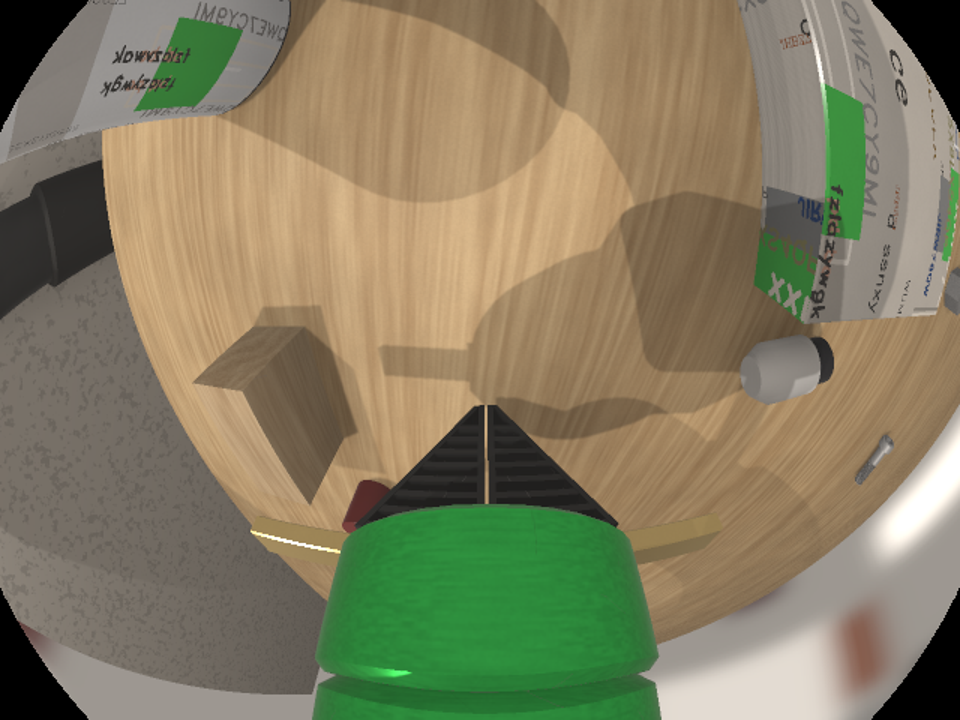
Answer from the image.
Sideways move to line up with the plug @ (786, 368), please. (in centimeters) Just about 10.0 cm to the right.
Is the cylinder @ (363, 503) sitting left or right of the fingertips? My answer: left.
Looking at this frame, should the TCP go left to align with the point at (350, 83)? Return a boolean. true
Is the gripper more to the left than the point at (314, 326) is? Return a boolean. false
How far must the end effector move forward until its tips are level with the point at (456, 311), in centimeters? Estimated 1.1 cm.
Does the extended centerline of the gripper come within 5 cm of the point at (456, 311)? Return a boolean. true
